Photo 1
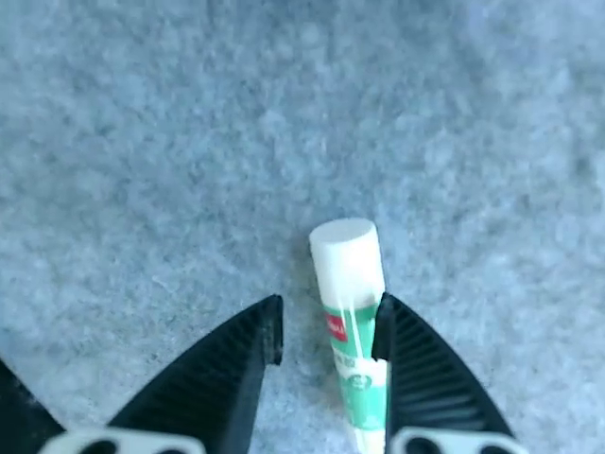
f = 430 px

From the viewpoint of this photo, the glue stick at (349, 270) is 126 millimeters away.
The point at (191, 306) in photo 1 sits 148 millimeters from the camera.
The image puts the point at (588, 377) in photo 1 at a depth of 155 millimeters.
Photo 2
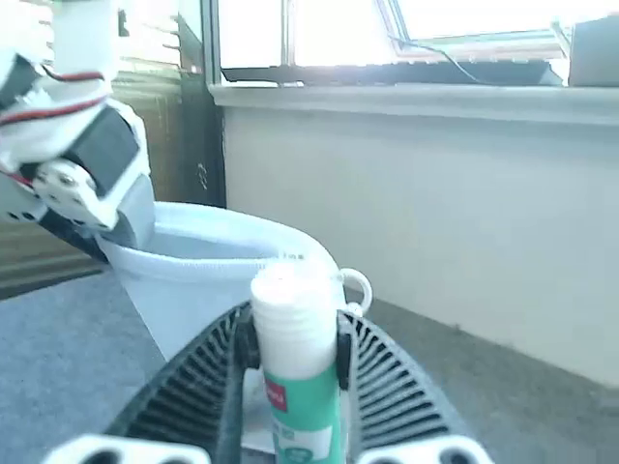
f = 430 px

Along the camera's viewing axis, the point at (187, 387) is 93 millimeters out.
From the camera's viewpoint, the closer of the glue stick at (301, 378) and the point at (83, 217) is the glue stick at (301, 378).
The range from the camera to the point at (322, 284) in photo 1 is 131 millimeters.
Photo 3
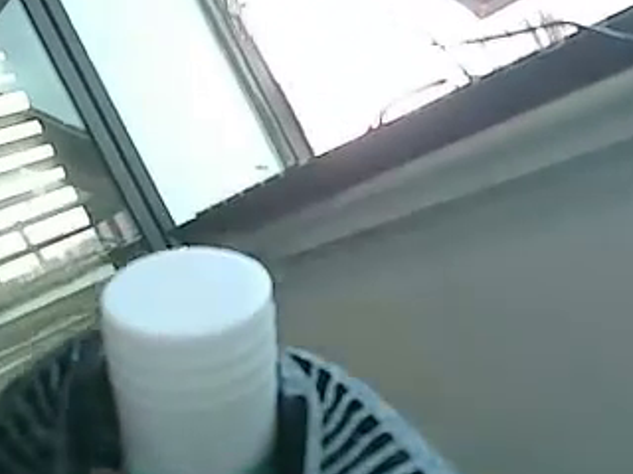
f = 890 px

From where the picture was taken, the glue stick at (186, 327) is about 106 millimeters away.
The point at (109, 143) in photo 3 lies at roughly 742 millimeters from the camera.
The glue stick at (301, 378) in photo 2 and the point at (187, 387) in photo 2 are 35 millimeters apart.
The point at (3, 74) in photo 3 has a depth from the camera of 732 millimeters.
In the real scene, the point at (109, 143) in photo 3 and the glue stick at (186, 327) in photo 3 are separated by 662 millimeters, point to point.
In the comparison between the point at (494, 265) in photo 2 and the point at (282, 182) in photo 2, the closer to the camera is the point at (494, 265) in photo 2.
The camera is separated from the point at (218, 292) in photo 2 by 226 millimeters.
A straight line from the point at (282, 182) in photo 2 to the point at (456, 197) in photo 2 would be 304 millimeters long.
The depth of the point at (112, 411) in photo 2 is 351 millimeters.
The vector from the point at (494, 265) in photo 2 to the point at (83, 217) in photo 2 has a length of 425 millimeters.
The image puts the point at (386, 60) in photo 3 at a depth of 824 millimeters.
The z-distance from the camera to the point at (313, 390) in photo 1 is 161 millimeters.
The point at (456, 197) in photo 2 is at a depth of 515 millimeters.
